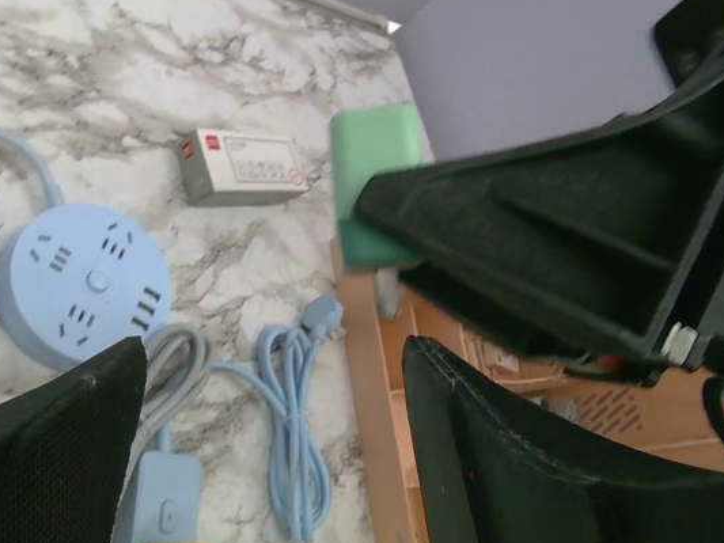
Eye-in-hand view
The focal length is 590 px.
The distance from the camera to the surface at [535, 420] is 95 millimeters.
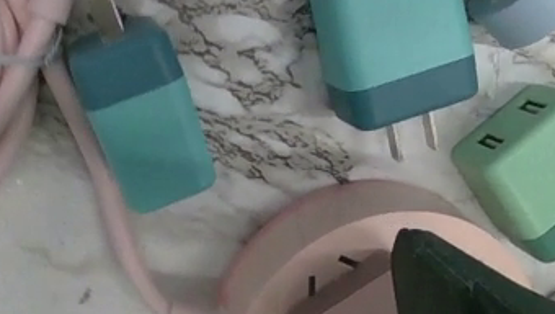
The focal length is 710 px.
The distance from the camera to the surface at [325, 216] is 220 millimeters.
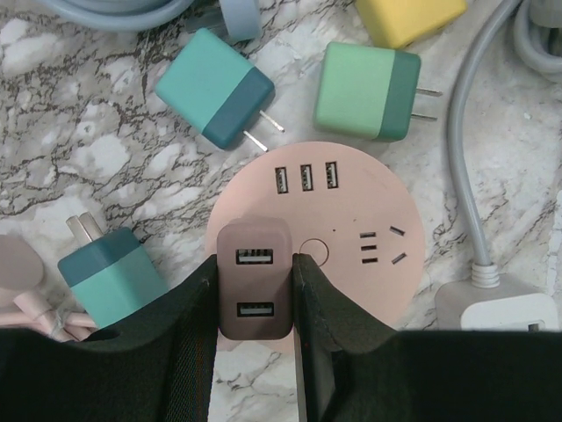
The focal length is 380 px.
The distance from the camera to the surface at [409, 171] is 210 millimeters.
